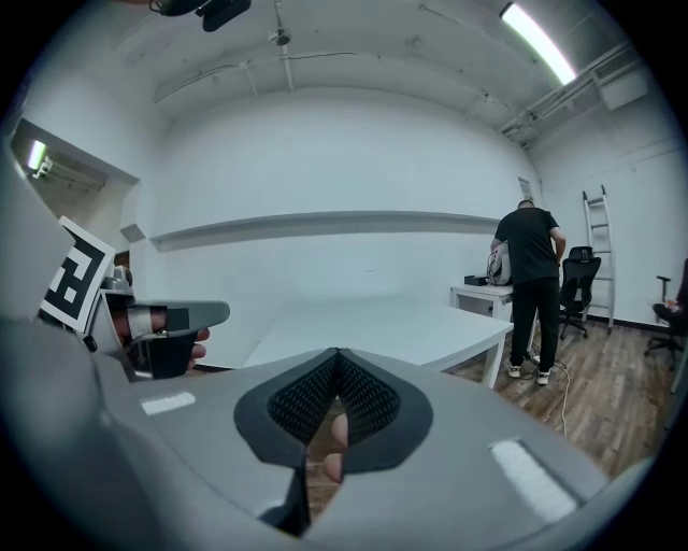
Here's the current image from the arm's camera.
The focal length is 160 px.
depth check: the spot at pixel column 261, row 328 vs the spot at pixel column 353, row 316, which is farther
The spot at pixel column 261, row 328
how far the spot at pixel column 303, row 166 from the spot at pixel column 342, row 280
1.01 metres
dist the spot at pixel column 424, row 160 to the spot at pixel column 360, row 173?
0.67 metres
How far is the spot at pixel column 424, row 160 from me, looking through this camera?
1.27 metres
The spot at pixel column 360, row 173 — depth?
1.23 metres
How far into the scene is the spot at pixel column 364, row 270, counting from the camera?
1.35 metres
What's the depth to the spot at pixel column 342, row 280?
1.34 metres
